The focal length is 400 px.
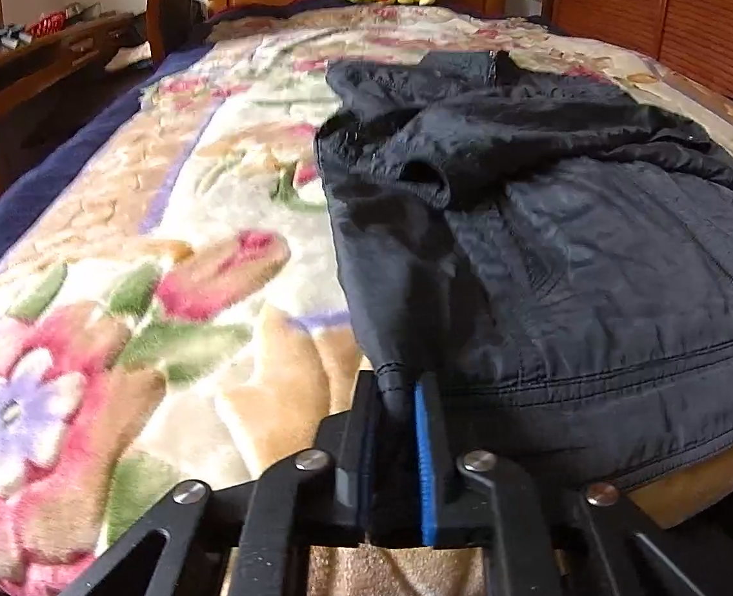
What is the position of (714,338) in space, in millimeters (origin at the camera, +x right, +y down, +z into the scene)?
(163, 21, 134)

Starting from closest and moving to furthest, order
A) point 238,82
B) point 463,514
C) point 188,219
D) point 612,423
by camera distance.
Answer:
1. point 463,514
2. point 612,423
3. point 188,219
4. point 238,82

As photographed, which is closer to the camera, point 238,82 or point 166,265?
point 166,265

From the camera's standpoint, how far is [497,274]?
7.17 inches

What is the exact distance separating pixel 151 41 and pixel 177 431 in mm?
1243

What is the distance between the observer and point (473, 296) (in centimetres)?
16.6

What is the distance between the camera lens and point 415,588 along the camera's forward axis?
0.347 ft

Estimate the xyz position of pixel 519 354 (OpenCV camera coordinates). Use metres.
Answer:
(0.056, 0.021, 0.139)

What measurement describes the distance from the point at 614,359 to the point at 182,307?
0.675 feet

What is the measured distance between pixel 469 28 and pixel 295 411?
146.0 cm

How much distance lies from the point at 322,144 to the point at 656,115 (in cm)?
40.7

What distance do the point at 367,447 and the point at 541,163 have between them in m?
0.279

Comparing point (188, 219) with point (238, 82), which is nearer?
point (188, 219)

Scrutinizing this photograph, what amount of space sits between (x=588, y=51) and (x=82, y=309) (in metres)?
1.197

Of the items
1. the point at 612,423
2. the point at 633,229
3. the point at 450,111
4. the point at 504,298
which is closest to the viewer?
the point at 612,423

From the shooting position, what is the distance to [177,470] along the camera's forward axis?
0.132m

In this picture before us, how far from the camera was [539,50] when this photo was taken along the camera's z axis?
86.6 cm

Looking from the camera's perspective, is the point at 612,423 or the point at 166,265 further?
the point at 166,265

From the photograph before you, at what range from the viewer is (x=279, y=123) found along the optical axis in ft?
1.340

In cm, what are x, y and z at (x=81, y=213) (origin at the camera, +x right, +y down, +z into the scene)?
(-26.7, -7.5, 29.6)

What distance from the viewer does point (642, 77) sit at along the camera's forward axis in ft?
2.178

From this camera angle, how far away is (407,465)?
0.334 ft

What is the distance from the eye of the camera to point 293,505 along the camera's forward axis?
6.7 cm
